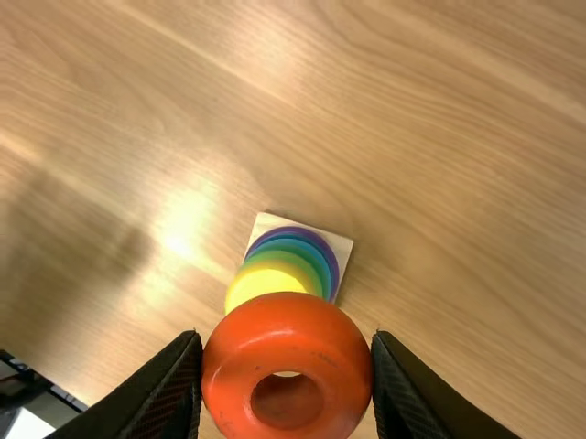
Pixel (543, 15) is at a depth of 293 mm.
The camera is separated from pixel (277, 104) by 314 mm.
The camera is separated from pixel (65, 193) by 333 mm.
